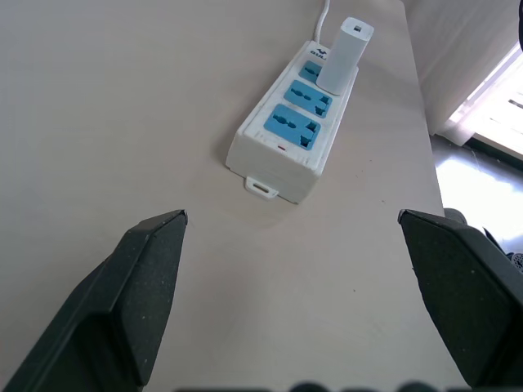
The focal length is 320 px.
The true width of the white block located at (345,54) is 2.1 centimeters.
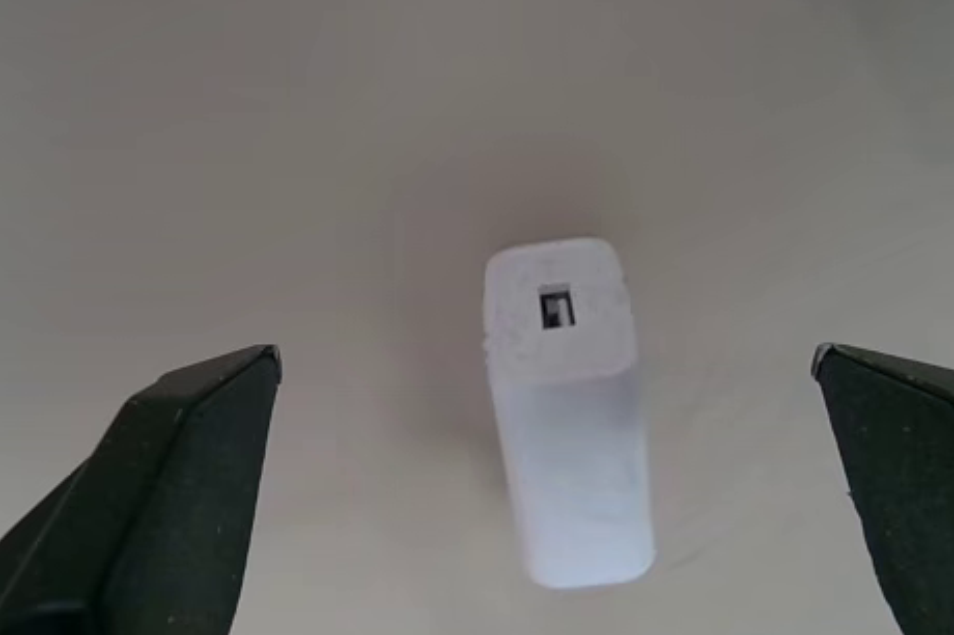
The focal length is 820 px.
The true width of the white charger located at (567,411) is 2.0 centimeters.
